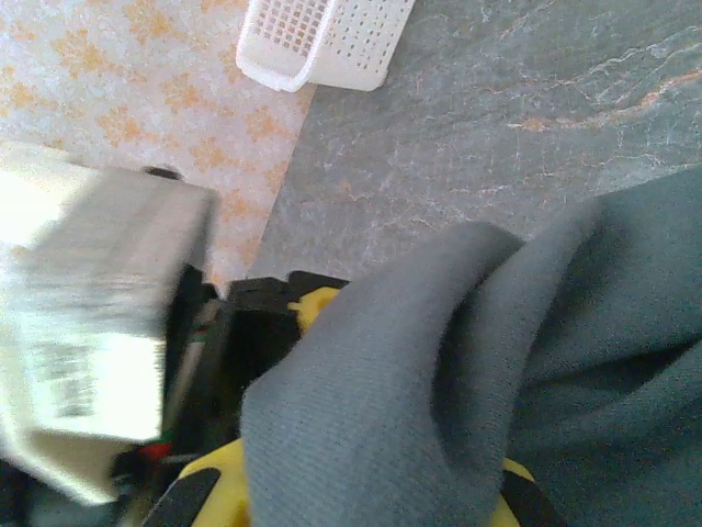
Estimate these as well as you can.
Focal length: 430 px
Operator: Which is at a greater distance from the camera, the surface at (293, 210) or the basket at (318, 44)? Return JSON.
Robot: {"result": "surface at (293, 210)"}
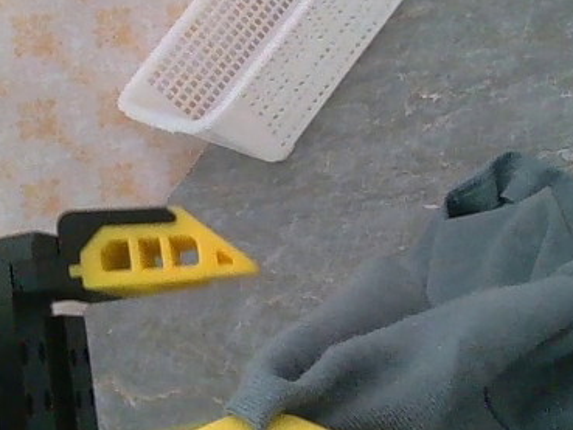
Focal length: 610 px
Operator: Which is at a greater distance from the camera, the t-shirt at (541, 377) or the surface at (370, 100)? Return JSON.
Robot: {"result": "surface at (370, 100)"}
